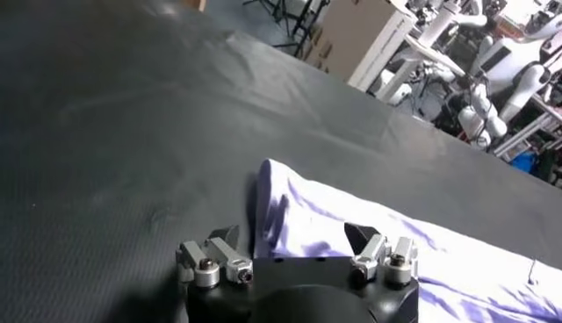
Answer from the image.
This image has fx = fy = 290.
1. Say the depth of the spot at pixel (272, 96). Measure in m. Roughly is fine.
0.39 meters
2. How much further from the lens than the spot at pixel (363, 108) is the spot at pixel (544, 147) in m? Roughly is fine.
2.74 meters
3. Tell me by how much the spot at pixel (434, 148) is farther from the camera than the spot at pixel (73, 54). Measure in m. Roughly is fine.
0.28 meters
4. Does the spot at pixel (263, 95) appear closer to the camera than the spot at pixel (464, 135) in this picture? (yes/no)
Yes
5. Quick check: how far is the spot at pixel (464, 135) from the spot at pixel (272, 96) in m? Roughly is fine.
2.11 meters
